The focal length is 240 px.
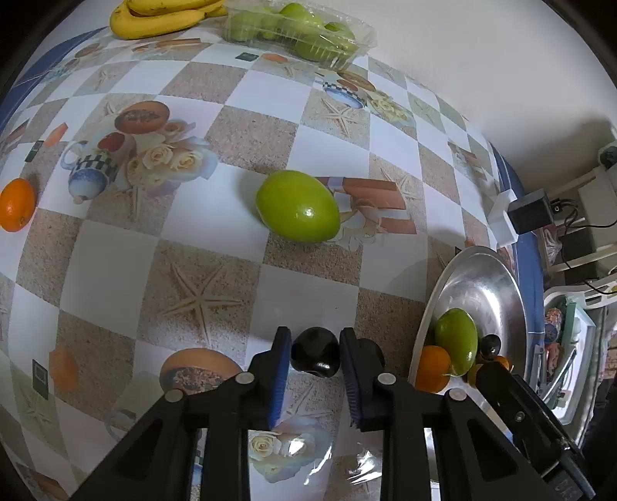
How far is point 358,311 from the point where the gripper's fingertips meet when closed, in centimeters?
4.0

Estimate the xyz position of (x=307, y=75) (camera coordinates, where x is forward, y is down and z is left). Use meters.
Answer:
(0.186, -0.206, 0.006)

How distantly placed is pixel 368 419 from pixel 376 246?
0.129m

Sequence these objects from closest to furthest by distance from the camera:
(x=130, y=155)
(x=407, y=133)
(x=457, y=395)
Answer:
(x=457, y=395)
(x=130, y=155)
(x=407, y=133)

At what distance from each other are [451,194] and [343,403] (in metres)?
0.239

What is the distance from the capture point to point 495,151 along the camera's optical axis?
0.324 m

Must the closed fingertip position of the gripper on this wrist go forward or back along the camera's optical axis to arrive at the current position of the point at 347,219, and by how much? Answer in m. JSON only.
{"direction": "forward", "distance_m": 0.034}

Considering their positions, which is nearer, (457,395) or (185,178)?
(457,395)

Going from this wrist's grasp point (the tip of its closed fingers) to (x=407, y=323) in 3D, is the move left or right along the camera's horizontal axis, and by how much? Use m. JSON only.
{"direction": "right", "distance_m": 0.072}

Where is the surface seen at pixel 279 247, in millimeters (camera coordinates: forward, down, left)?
(144, -14, 20)

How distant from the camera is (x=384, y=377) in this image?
7.4 centimetres

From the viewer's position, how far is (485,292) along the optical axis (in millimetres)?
211

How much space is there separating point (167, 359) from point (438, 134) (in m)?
0.371

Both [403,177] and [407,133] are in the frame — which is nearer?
[403,177]

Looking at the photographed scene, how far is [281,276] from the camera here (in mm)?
141

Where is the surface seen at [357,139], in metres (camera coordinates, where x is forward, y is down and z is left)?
(0.186, -0.118, -0.040)

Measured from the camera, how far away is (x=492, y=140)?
1.098ft

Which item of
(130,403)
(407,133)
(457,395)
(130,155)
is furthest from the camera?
(407,133)

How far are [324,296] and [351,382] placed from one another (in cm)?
7.2

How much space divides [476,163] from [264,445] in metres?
0.433

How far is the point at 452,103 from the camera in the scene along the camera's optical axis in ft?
0.967

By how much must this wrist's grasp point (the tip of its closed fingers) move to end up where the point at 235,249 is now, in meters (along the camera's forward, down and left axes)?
(0.003, -0.047, 0.045)

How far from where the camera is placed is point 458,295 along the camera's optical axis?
0.193 m

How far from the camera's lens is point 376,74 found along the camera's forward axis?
238 millimetres

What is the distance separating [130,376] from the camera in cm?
9.6

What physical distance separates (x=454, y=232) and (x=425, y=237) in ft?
0.175

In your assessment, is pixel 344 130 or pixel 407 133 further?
pixel 407 133
